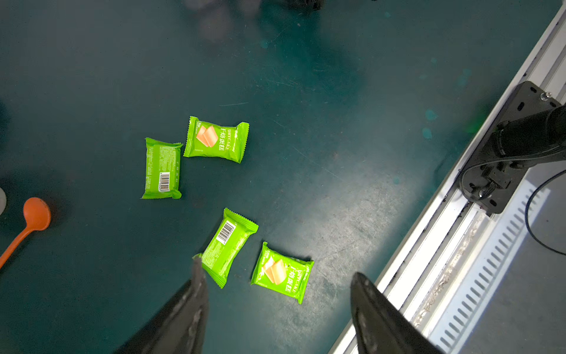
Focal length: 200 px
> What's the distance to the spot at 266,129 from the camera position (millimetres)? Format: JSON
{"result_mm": 296}
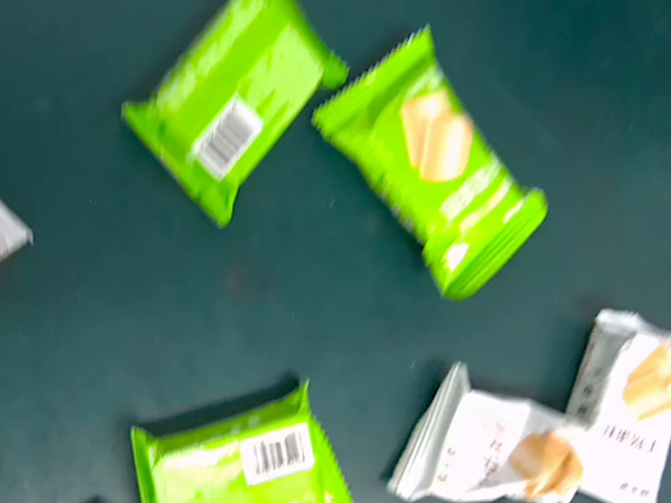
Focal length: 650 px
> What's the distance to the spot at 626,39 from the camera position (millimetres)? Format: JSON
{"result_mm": 348}
